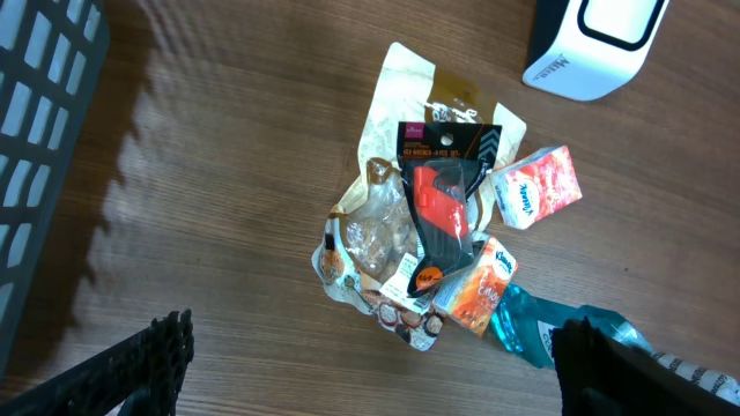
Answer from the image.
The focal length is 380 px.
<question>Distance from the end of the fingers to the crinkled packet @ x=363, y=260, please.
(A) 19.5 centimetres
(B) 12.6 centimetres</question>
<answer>A</answer>
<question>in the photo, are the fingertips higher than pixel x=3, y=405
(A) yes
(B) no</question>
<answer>A</answer>
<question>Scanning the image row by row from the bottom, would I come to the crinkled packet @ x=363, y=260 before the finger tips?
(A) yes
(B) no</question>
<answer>B</answer>
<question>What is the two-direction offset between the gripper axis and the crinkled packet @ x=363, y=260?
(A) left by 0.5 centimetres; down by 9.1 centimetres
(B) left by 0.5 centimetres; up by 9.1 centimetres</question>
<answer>A</answer>
